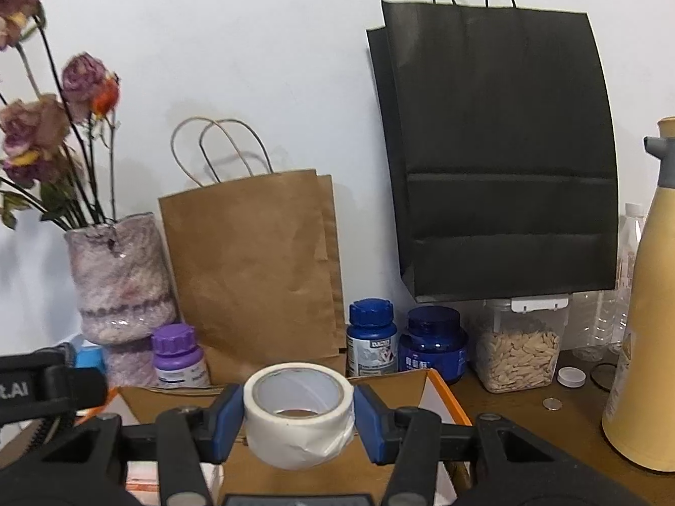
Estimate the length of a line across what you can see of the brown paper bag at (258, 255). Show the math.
Actual size ≈ 21.1 cm
Edge pixels: (171, 263), (338, 248)
Apparent size = √((338 − 171)² + (263 − 248)²) = 168 px
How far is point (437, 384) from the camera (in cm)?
31.3
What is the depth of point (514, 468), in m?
0.060
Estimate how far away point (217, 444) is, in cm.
9.2
